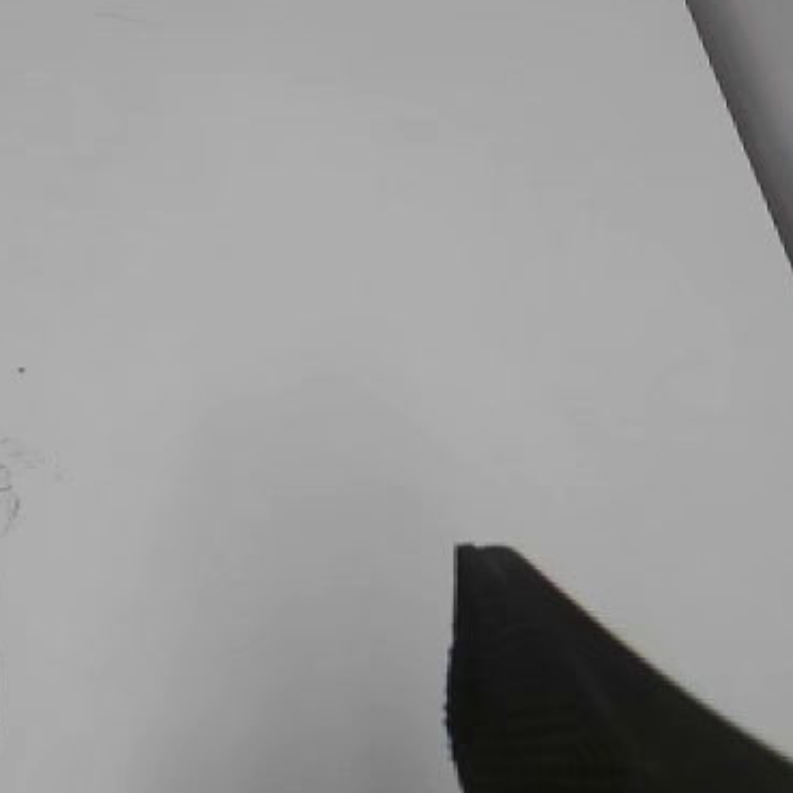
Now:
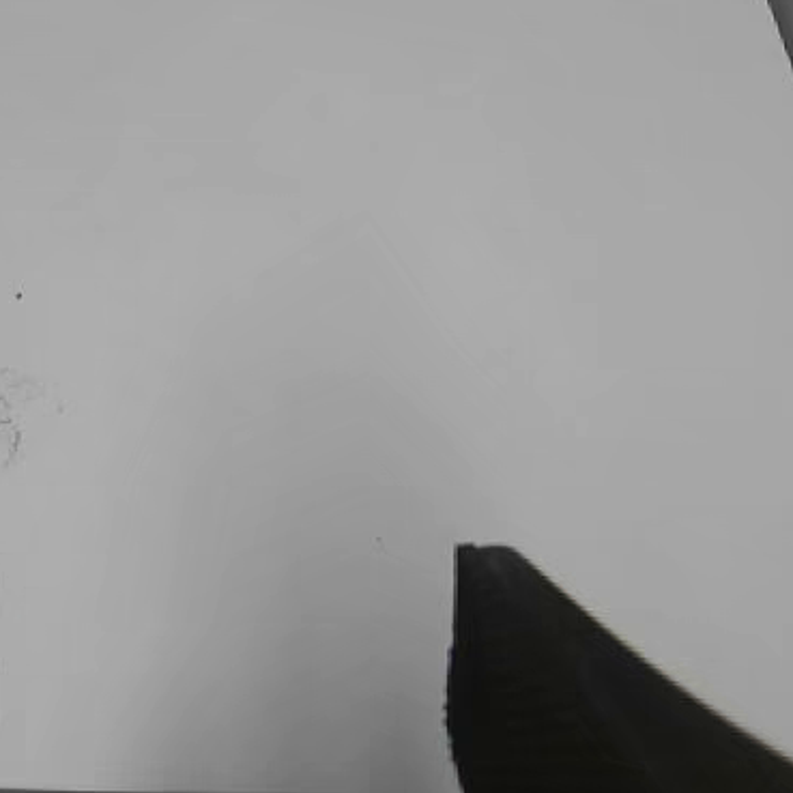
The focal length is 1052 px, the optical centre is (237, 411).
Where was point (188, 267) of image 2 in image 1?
[183, 345]
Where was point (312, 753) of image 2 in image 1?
out of view
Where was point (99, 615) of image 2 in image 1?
[94, 676]
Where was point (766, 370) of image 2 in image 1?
[734, 447]
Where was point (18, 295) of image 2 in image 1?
[19, 370]
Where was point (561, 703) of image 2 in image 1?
on the gripper
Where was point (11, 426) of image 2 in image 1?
[12, 493]
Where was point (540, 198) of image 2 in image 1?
[517, 285]
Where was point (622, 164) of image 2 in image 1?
[594, 254]
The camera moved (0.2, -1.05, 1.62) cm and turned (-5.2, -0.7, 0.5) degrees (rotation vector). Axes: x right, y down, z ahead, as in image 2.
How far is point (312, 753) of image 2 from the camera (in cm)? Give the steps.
In image 1: out of view, so can't triangulate
Estimated depth ≈ 33.1 cm
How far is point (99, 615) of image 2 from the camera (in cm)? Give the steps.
In image 1: (94, 676)
Lens distortion: small
Without the rotation = (94, 676) rotated by (5.2, 0.7, -0.5) degrees = (111, 577)
Parallax in y = 577 − 615 = -38 px
Pixels from centre = 577 − 411 = 166 px
Depth = (focal length × move down − pixels from centre × move ahead) / parallax = (1052 × (-1.05) − 166 × 1.62) / (-38) = (-1104.6 − 268.92) / (-38) = -1373.52 / (-38) = 36.1 cm
